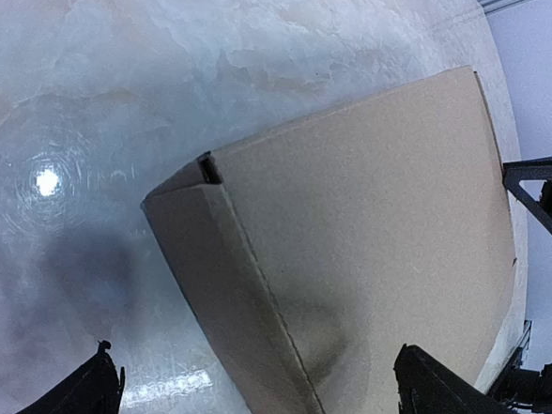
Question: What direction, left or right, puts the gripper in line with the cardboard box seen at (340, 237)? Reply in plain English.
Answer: From the hand's current position, the cardboard box is to the right.

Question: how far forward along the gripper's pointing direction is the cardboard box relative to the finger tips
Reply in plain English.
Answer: The axial distance from the jaws to the cardboard box is 1.1 inches.

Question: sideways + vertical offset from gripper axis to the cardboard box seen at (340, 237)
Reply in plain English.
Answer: The sideways and vertical offset from the gripper's axis to the cardboard box seen at (340, 237) is 1.1 inches to the right and 1.3 inches up.

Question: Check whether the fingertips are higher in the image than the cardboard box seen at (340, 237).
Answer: No.

